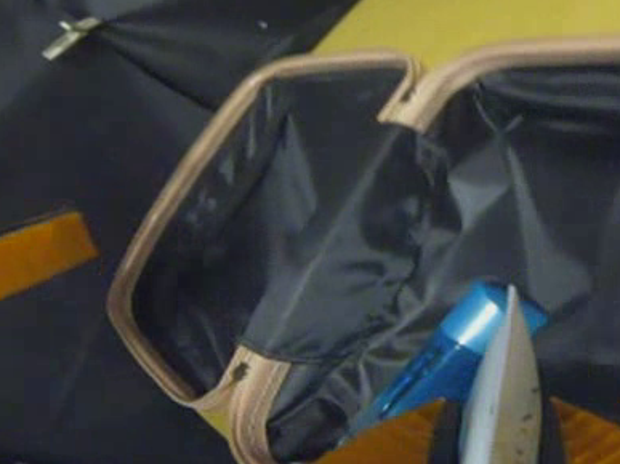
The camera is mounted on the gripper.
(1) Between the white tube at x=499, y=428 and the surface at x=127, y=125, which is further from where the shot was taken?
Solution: The surface at x=127, y=125, I'd say.
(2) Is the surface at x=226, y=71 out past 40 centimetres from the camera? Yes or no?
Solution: Yes.
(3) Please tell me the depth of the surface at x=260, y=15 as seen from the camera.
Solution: Maybe 59.6 centimetres.
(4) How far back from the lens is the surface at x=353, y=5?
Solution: The surface at x=353, y=5 sits about 61.6 centimetres away.
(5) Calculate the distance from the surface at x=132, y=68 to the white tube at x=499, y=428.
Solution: 68.0 centimetres
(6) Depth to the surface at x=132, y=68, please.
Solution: It's 61.4 centimetres away.
